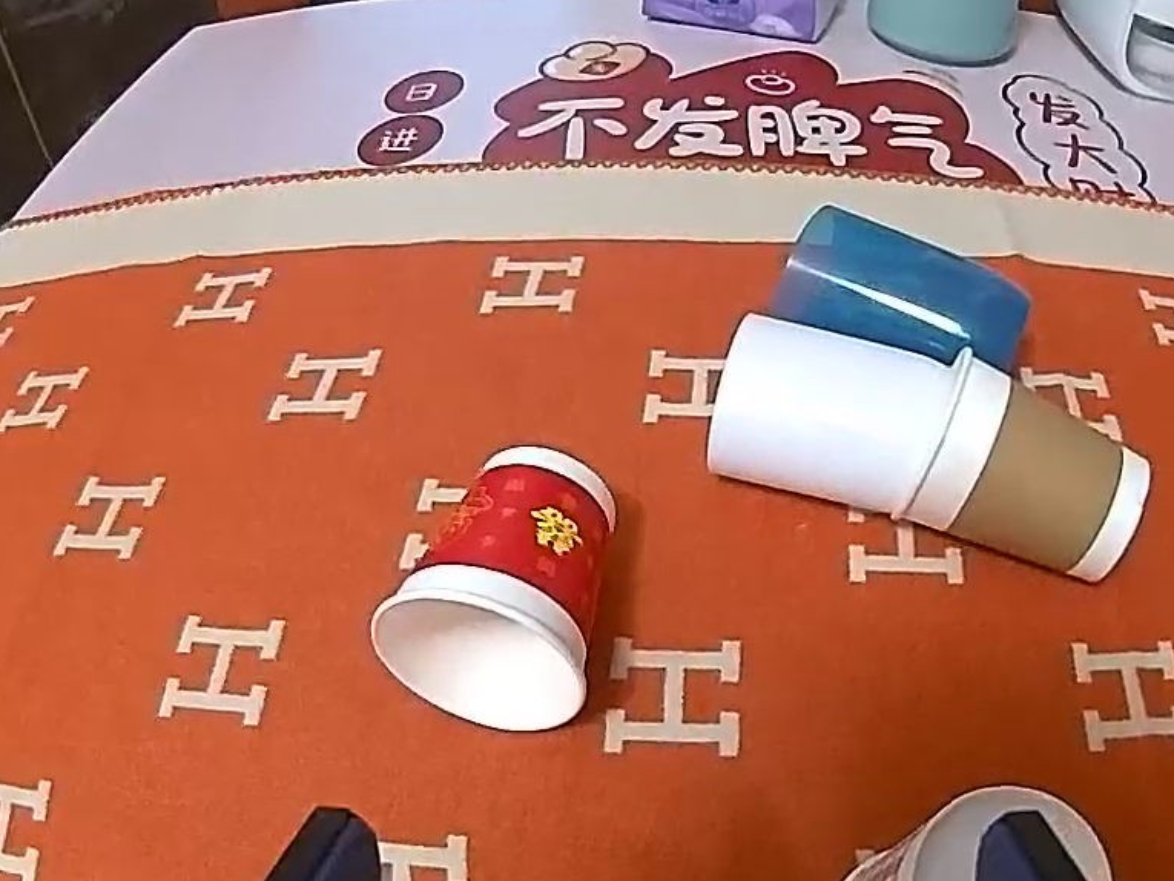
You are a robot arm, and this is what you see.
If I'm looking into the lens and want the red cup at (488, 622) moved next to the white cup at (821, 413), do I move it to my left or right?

Left.

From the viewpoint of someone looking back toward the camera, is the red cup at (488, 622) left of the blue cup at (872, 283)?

No.

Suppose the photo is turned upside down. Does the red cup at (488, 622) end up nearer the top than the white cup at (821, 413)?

Yes.

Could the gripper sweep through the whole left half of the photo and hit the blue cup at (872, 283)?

No.

